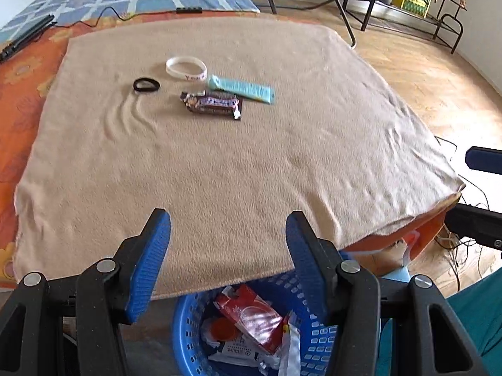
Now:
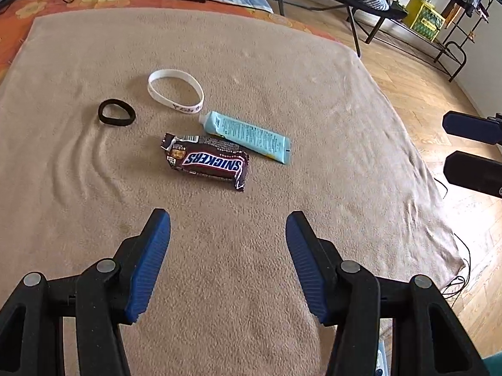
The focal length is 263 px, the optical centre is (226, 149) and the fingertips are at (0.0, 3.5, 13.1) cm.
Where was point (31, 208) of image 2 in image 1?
[88, 147]
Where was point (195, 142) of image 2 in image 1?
[203, 95]
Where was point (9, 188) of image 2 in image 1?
[69, 139]
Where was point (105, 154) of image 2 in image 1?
[140, 108]
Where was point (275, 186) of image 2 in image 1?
[264, 116]
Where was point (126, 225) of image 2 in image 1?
[159, 145]
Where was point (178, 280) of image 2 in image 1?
[196, 175]
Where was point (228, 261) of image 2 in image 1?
[233, 161]
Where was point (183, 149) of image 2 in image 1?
[195, 99]
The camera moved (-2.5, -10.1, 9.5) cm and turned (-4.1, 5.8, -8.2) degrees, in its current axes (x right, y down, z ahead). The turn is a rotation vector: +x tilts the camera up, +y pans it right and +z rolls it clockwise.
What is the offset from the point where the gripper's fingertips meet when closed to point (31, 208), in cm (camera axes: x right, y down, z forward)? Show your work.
In image 1: (88, 147)
Lens distortion: too large to triangulate
Depth by eye ≈ 17.6 cm
Right of the camera ≈ -16.8 cm
Down from the camera ≈ 5.1 cm
Offset = (right, down, depth) - fingertips = (-16.8, 5.1, 17.6) - (0.0, 3.5, 13.1) = (-16.8, 1.6, 4.5) cm
Between the fingers? no
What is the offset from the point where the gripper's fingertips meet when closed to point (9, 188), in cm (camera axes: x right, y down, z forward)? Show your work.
In image 1: (69, 139)
Lens distortion: too large to triangulate
Depth by eye ≈ 17.8 cm
Right of the camera ≈ -19.9 cm
Down from the camera ≈ 3.6 cm
Offset = (right, down, depth) - fingertips = (-19.9, 3.6, 17.8) - (0.0, 3.5, 13.1) = (-19.9, 0.1, 4.7) cm
Between the fingers? no
